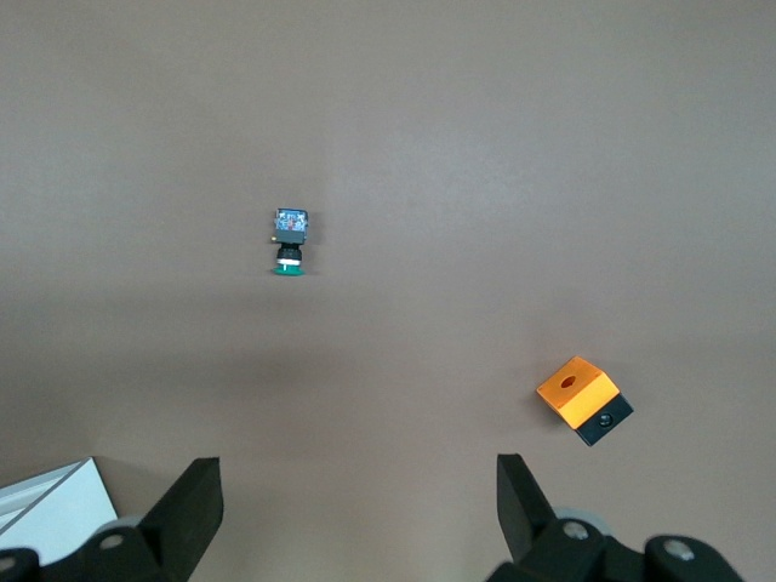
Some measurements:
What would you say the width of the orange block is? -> Roughly 0.072 metres
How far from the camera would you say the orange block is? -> Roughly 0.561 metres
